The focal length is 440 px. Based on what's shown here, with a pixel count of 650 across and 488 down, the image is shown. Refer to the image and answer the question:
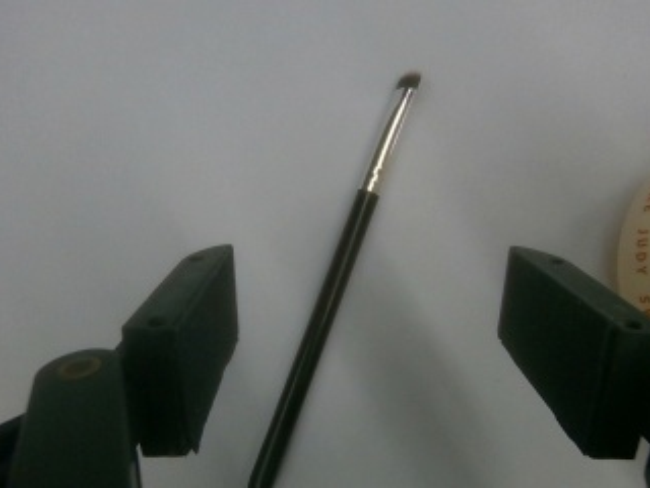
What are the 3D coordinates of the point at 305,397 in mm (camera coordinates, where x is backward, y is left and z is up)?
(-141, 6, -49)

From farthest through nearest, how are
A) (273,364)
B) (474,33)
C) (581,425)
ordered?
(474,33), (273,364), (581,425)

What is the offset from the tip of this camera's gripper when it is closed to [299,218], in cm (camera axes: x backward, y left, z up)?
(-3.9, 1.8, 1.5)

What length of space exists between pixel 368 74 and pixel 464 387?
11.4cm

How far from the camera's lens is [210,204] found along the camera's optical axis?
151 mm

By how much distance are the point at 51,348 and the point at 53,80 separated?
0.306 ft

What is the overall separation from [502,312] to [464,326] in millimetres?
45

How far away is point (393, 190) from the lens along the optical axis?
0.154 meters

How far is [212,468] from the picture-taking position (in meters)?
0.136

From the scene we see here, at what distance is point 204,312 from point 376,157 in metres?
0.096

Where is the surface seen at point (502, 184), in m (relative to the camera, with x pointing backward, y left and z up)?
(-0.156, -0.063, 0.021)

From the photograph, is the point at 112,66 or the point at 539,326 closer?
the point at 539,326

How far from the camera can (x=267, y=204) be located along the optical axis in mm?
152

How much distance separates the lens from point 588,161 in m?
0.159

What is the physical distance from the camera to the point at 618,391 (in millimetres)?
68

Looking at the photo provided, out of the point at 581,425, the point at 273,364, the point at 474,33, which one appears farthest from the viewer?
the point at 474,33

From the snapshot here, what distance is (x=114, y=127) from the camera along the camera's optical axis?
15.4 centimetres

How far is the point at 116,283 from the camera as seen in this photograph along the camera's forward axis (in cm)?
14.5

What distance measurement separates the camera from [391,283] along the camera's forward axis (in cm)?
14.9

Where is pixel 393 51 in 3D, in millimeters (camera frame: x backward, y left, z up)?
(-164, -25, 71)

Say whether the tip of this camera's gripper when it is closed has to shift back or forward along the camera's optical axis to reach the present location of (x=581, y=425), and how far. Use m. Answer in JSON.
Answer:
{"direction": "back", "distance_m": 0.039}

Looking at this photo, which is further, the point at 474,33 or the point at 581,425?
the point at 474,33

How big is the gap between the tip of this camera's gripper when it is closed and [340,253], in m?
0.035

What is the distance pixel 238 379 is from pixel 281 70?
109mm

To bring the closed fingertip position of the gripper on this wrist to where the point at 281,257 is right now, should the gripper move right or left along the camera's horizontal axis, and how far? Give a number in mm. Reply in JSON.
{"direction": "left", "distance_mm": 24}

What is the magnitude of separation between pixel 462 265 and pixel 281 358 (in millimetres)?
68
